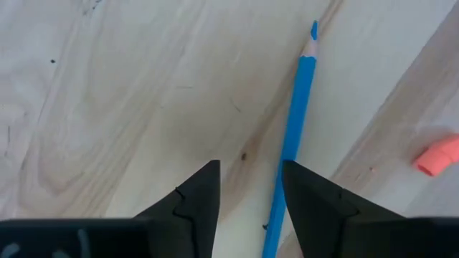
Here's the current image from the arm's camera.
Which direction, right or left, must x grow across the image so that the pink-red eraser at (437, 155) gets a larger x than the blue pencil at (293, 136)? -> right
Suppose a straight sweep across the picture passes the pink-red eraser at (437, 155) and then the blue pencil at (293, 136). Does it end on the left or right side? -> left
